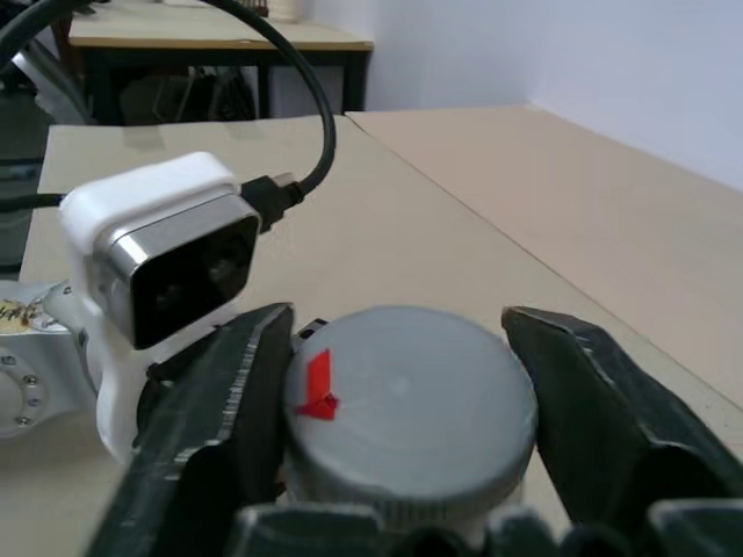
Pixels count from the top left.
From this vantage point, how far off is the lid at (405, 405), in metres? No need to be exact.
0.08 m
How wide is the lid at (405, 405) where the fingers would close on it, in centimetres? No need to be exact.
4 cm
